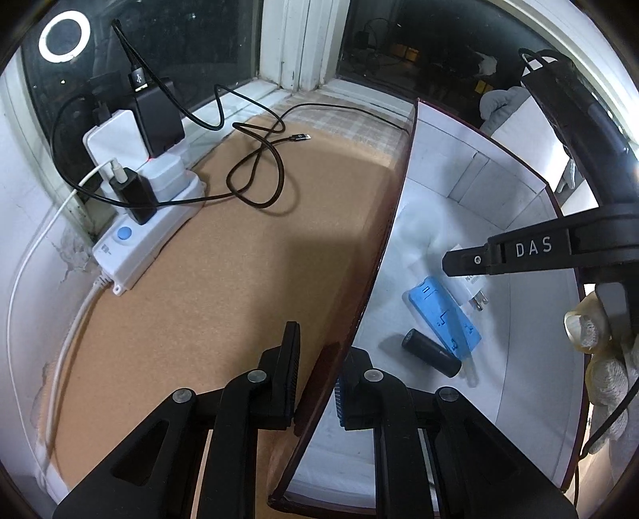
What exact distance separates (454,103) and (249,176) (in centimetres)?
41.1

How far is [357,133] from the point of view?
0.317 m

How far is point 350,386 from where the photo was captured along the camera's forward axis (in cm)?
7.6

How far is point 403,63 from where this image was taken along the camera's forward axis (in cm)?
31.5

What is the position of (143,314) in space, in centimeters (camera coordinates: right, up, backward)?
(-13.7, -3.8, -15.9)

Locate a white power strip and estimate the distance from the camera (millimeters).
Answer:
(151,231), 169 millimeters

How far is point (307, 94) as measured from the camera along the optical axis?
37.4 cm

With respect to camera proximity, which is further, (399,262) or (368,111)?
(368,111)

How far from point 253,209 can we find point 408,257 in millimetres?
150

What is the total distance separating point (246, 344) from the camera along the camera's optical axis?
0.163 meters

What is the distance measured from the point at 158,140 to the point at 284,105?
0.826ft

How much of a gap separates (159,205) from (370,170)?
0.231 m

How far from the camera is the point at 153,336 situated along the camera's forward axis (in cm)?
15.3

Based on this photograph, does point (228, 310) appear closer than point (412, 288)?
Yes

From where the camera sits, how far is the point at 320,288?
192 millimetres

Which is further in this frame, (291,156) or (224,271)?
(291,156)

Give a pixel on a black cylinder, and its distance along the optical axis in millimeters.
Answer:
(431, 351), 160 millimeters

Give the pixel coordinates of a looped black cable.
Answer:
(260, 171)

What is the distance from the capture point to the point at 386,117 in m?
0.365

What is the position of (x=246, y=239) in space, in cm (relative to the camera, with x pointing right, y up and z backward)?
(-5.9, 2.3, -20.5)
